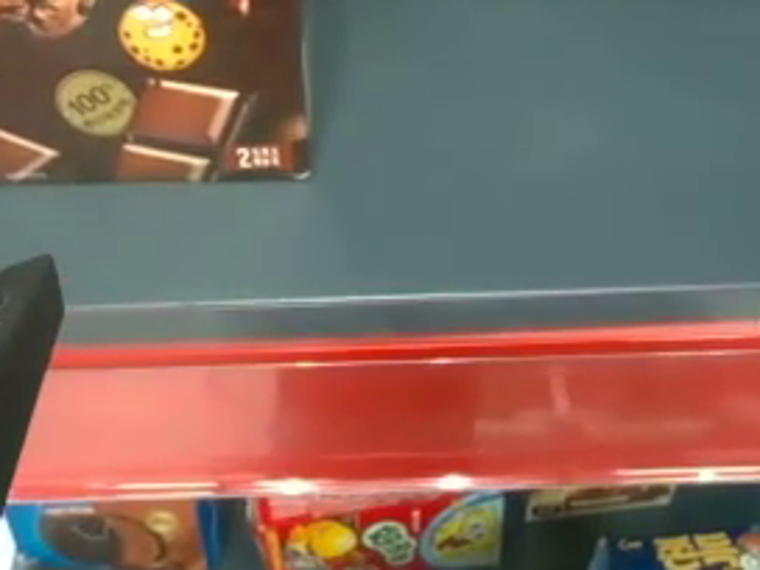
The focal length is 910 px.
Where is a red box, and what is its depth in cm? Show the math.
Location: (336, 537)
Opposite edges: (260, 545), (502, 531)
Size in pixels = sqrt((502 - 260)^2 + (545 - 531)^2) = 242 px
Actual size: about 14.2 cm
Distance = focal length * actual size / size in pixels = 910 * 14.2 / 242 = 53.4 cm
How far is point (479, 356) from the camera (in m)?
0.20
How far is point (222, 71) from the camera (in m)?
0.21
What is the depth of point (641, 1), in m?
0.28
